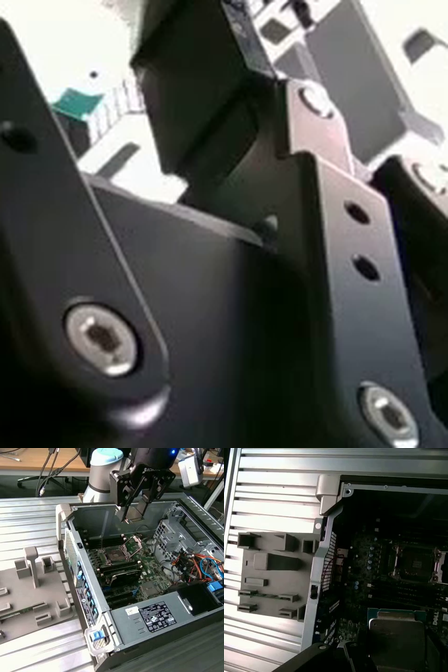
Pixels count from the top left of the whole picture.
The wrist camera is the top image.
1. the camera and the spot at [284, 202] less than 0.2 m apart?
Yes
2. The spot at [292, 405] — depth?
8.8 cm
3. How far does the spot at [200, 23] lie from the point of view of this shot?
16.1 cm
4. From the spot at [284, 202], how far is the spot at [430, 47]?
41.3 cm
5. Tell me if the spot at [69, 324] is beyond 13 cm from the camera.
No
